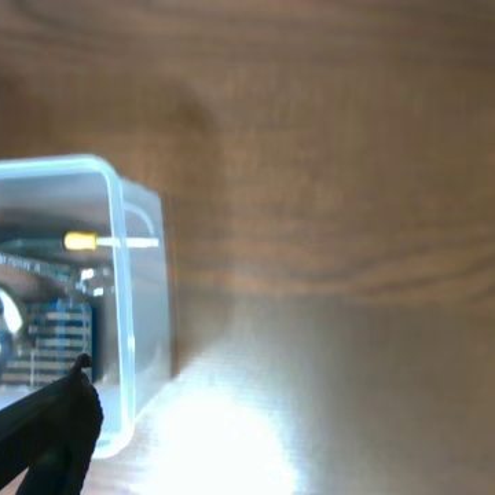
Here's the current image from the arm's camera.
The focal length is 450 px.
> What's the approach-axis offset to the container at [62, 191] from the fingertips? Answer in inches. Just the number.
11.3
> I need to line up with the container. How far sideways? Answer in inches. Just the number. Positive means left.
8.3
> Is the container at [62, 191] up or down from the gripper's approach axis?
down
